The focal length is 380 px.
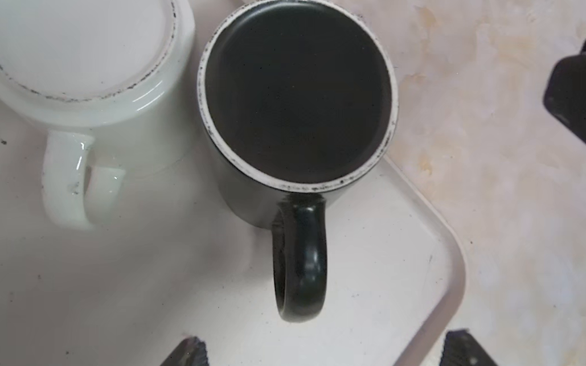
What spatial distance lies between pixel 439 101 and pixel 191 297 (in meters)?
0.20

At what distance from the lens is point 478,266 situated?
246 millimetres

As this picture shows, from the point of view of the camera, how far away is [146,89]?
15.6 centimetres

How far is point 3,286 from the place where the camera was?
20.7 centimetres

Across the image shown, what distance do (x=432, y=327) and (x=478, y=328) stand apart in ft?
0.11

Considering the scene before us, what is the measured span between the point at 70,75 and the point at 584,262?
1.053 ft

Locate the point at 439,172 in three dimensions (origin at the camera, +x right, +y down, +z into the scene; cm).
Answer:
(10.2, -0.8, 25.6)

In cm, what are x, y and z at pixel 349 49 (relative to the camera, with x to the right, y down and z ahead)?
(2.4, -5.2, 15.3)

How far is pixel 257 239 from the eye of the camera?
0.747 ft

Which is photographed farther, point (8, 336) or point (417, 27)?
point (417, 27)

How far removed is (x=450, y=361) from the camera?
91 millimetres

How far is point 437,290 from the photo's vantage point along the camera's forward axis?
0.24 metres

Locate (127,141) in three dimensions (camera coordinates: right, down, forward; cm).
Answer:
(-7.1, -1.8, 17.3)

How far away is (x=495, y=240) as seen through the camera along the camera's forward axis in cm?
25.2

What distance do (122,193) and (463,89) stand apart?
239 mm

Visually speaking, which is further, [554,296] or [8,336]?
[554,296]

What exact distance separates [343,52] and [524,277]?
7.77 inches

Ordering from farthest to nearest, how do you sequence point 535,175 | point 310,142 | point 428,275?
point 535,175 → point 428,275 → point 310,142

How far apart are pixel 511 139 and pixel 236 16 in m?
0.22

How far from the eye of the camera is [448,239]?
238mm

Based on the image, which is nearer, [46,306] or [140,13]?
[140,13]

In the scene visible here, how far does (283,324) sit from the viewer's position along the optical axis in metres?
0.22

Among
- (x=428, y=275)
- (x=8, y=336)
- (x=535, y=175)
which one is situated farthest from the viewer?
(x=535, y=175)
